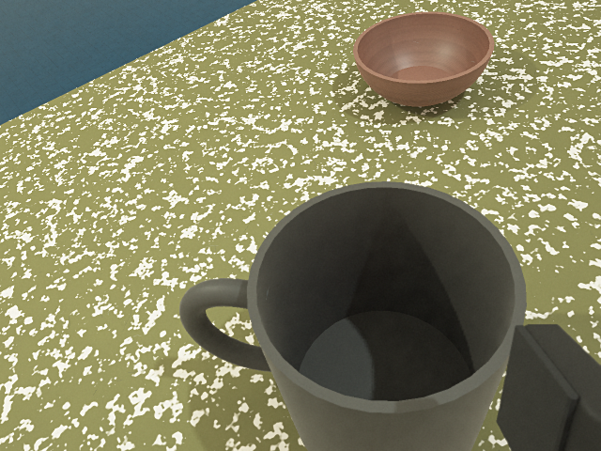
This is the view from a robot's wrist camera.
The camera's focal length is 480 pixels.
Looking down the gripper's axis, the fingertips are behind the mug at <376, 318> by 12.4 cm.
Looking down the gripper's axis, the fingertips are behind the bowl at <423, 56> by 31.5 cm.
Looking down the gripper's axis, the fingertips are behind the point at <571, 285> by 13.1 cm.
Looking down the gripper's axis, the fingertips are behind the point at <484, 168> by 21.0 cm.
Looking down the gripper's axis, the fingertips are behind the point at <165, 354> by 12.5 cm.
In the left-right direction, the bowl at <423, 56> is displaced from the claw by 10.7 cm to the right.
